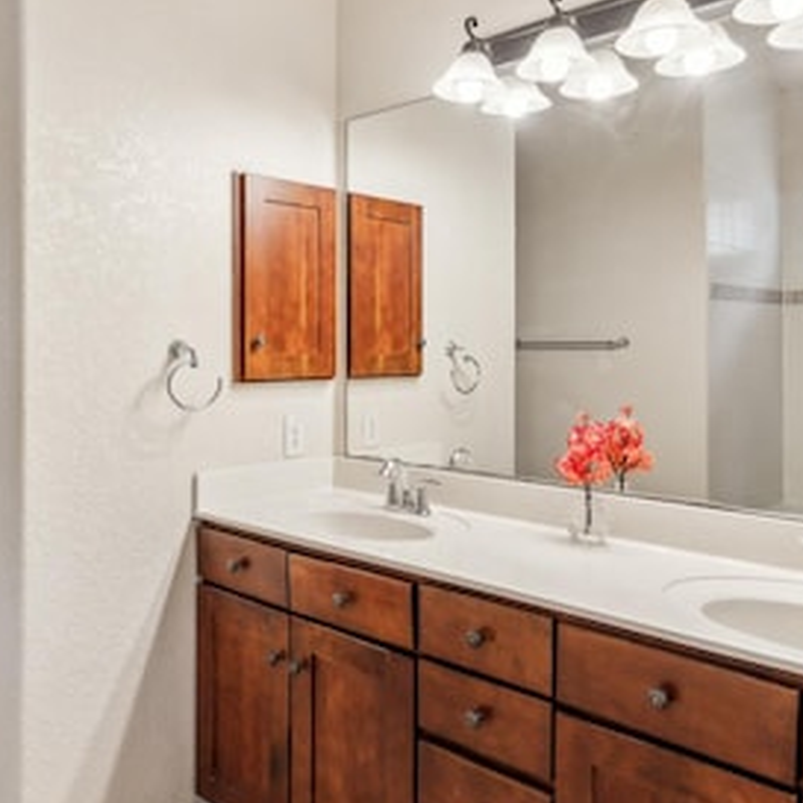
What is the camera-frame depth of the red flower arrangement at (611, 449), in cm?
197.0
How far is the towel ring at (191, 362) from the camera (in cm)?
228.5
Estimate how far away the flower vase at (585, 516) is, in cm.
202.1
